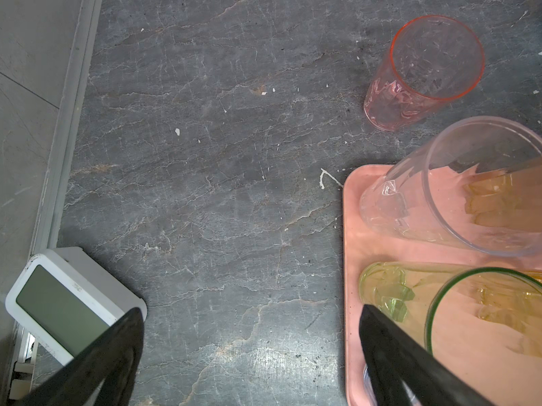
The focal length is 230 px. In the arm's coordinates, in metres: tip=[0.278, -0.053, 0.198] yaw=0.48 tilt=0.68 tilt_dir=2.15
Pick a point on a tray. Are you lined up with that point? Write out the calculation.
Tray: pixel (369, 247)
Spot straight below the gripper: (262, 272)
Offset right in the image ≈ 0.127 m
Offset up in the image ≈ 0.027 m
Image right, in the arm's axes = (cos(yaw), sin(yaw)) = (cos(0.48), sin(0.48)) = (0.887, 0.462)
Image up, in the arm's axes = (-sin(yaw), cos(yaw)) = (-0.462, 0.887)
Move = offset right * image right + offset up * image up = 0.127 * (0.887, 0.462) + 0.027 * (-0.462, 0.887) = (0.100, 0.083) m
Goal = tip + move = (0.278, -0.053) + (0.100, 0.083) = (0.378, 0.030) m
Length of the move = sqrt(0.100^2 + 0.083^2) = 0.130 m
Lined up (within 0.02 m)? 0.130 >= 0.02, so no
